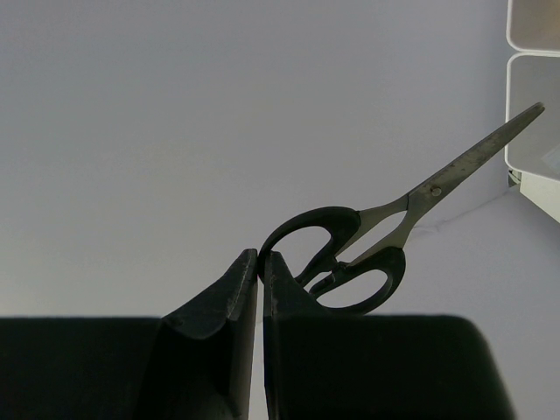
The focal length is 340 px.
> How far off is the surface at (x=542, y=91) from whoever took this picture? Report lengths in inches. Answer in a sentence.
The depth of the surface at (x=542, y=91) is 8.2 in.
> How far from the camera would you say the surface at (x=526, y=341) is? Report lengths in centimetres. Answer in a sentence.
From the lens, the surface at (x=526, y=341) is about 42.3 cm away.
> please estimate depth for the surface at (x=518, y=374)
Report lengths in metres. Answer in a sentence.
The camera is separated from the surface at (x=518, y=374) by 0.407 m.
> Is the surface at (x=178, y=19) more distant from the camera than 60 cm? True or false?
False
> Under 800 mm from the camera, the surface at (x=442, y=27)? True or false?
True
